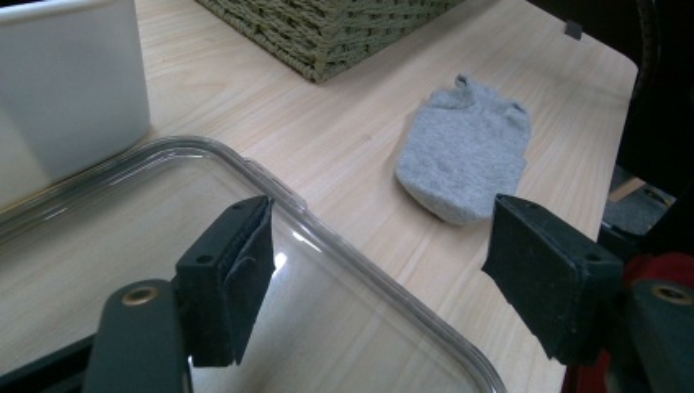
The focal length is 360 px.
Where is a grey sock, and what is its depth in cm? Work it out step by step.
Position in the image: (460, 162)
Endpoints: (409, 131), (519, 173)
Span in pixels = sqrt((519 - 409)^2 + (173 - 131)^2) = 118 px
Physical span ≈ 7.3 cm
Distance = focal length * physical span / span in pixels = 360 * 7.3 / 118 = 22.3 cm
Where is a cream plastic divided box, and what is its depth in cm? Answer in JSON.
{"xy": [72, 90], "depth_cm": 12.7}
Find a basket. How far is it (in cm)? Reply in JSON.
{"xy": [321, 35], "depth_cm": 21.2}
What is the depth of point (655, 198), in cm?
136.7
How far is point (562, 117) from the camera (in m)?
0.300
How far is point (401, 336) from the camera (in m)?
0.150
